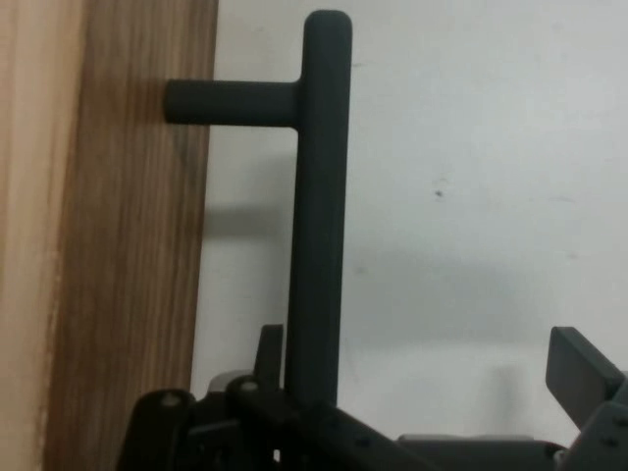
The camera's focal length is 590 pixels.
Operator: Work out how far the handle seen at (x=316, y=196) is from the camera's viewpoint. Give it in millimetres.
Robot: About 149 mm.
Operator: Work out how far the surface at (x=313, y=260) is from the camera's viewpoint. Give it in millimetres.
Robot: About 147 mm.
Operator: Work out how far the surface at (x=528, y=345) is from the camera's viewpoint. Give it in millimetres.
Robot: About 229 mm.
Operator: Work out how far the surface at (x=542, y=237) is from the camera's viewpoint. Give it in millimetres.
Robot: About 235 mm.
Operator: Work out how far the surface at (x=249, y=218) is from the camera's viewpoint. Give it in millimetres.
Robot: About 244 mm.
